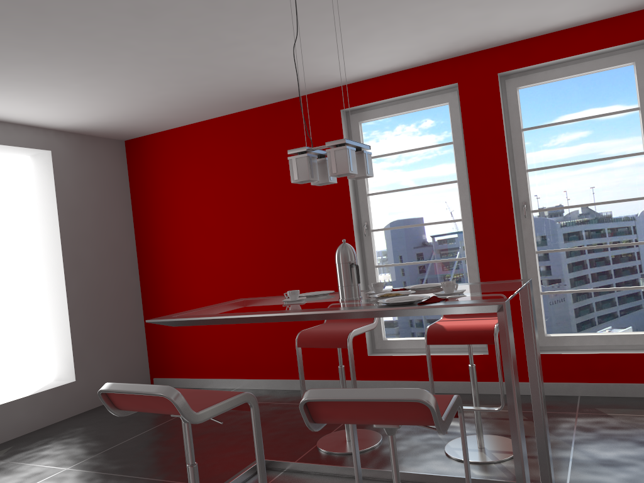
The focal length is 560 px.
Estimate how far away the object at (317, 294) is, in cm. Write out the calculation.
Opposite edges: (299, 295), (334, 292)
Physical span ≈ 19.3 cm
Apparent span = √((334 − 299)² + (295 − 292)²) = 35 px
Depth = focal length × physical span / apparent span = 560 × 19.3 / 35 = 308.8 cm
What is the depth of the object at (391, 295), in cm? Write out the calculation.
Opposite edges: (367, 295), (414, 293)
Physical span ≈ 21.3 cm
Apparent span = √((414 − 367)² + (295 − 293)²) = 47 px
Depth = focal length × physical span / apparent span = 560 × 21.3 / 47 = 253.8 cm
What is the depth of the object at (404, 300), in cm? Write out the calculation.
Opposite edges: (377, 302), (430, 296)
Physical span ≈ 21.6 cm
Apparent span = √((430 − 377)² + (302 − 296)²) = 53 px
Depth = focal length × physical span / apparent span = 560 × 21.6 / 53 = 228.2 cm
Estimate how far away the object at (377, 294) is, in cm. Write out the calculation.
Opposite edges: (365, 293), (391, 291)
Physical span ≈ 12.7 cm
Apparent span = √((391 − 365)² + (293 − 291)²) = 26 px
Depth = focal length × physical span / apparent span = 560 × 12.7 / 26 = 273.5 cm
